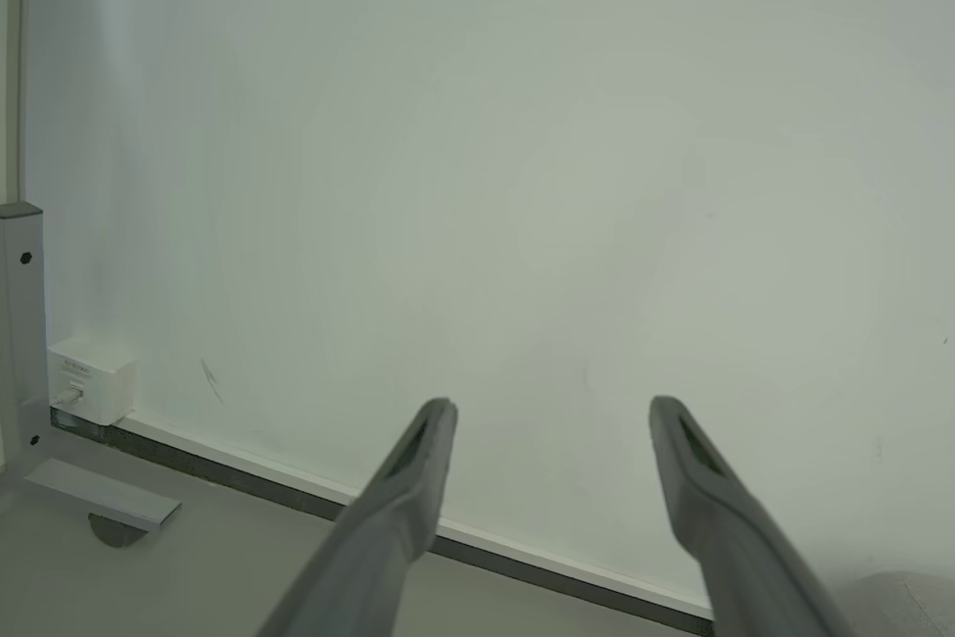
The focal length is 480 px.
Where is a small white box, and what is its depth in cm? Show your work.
Pixel: (89, 368)
Endpoints: (91, 342), (91, 421)
Size in the image = 421 − 342 = 79 px
Actual size ≈ 10.5 cm
Distance from the camera = focal length × actual size / size in the image = 480 × 10.5 / 79 = 63.8 cm
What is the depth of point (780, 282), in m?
0.57
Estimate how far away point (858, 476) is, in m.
0.68
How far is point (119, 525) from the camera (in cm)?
54.8
